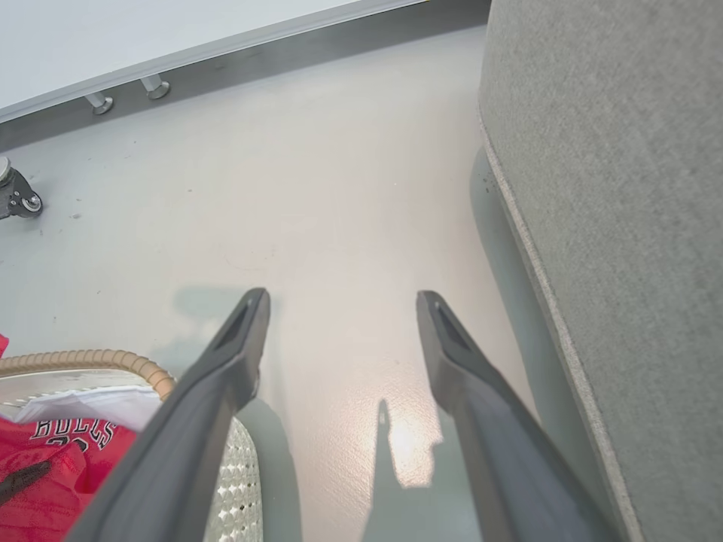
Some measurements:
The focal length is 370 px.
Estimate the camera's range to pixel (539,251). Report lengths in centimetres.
22.6 centimetres
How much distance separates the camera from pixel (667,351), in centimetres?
13.3 centimetres
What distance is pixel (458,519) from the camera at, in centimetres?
28.2 centimetres
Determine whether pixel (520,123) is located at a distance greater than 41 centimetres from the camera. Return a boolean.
False
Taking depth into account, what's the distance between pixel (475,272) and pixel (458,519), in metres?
0.206 metres
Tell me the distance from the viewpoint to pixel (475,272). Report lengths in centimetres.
36.4 centimetres
